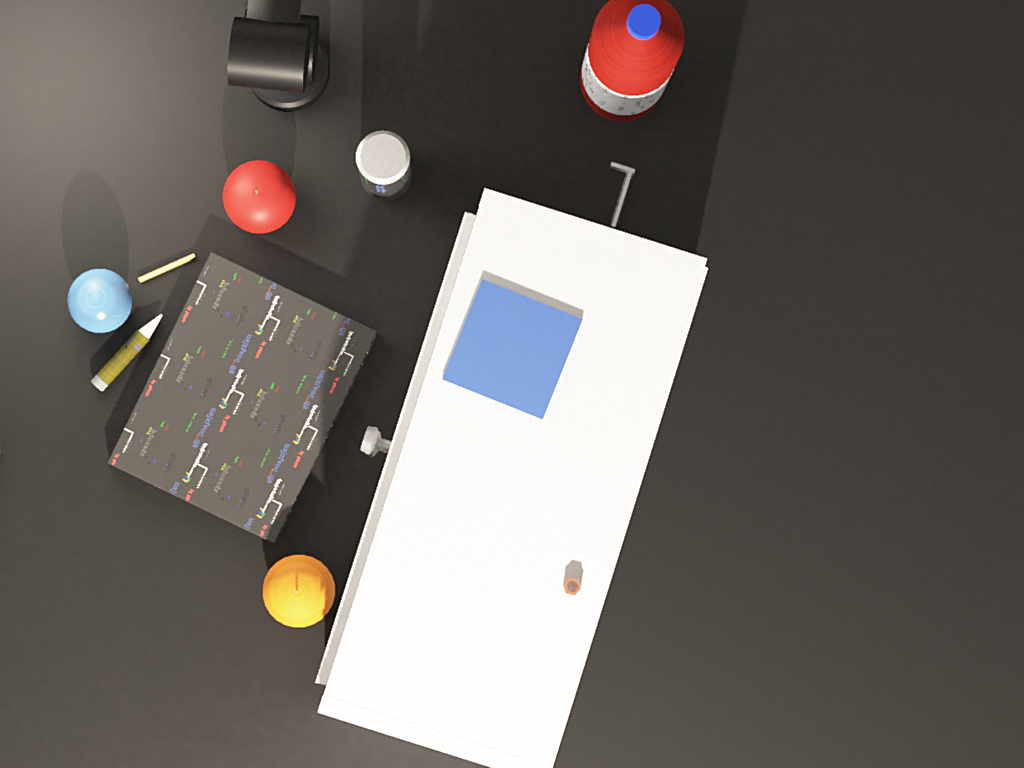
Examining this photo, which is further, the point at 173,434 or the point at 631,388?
the point at 173,434

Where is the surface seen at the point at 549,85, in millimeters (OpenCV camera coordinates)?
(39, -311, 2718)

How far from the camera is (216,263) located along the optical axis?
8.782 ft

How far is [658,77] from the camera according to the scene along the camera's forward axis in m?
2.486

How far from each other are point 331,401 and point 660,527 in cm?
36.3

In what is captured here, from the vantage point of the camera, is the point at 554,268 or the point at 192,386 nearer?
the point at 554,268

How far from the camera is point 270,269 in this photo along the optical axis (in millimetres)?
2700

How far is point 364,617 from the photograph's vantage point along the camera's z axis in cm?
247.8

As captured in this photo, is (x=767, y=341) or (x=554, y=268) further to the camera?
(x=767, y=341)

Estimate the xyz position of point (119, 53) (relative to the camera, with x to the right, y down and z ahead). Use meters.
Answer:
(-0.407, -0.343, 2.710)

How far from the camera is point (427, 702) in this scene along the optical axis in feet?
8.119

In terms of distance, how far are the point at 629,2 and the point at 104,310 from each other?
61.8 cm

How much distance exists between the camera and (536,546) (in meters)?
2.486

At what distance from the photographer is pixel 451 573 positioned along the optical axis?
8.144ft

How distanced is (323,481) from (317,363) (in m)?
0.122

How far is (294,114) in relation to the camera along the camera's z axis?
2.710m

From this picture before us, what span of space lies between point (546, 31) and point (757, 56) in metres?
0.222
